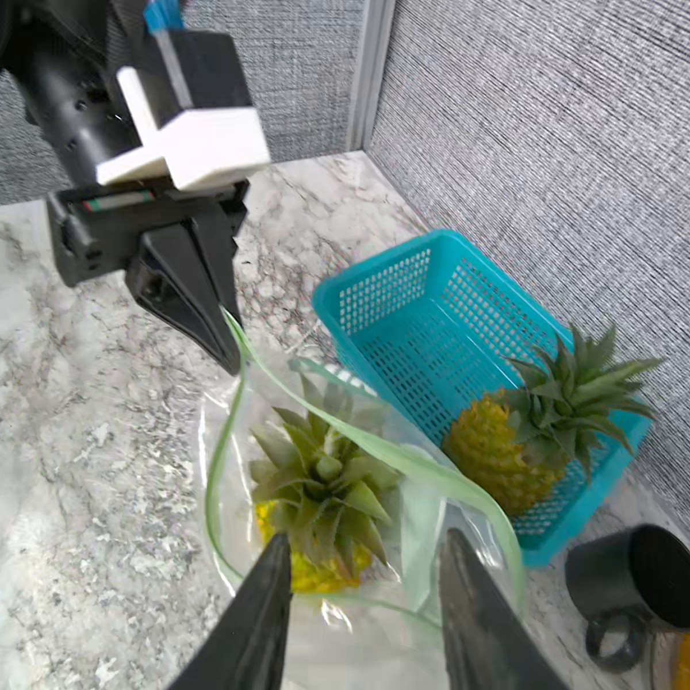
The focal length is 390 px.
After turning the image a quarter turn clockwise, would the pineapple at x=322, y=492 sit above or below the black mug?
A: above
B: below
A
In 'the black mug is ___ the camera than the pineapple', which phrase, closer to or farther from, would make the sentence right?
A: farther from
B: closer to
A
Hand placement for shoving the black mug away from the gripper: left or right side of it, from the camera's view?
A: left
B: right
A
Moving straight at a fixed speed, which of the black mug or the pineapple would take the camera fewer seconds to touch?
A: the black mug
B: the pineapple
B
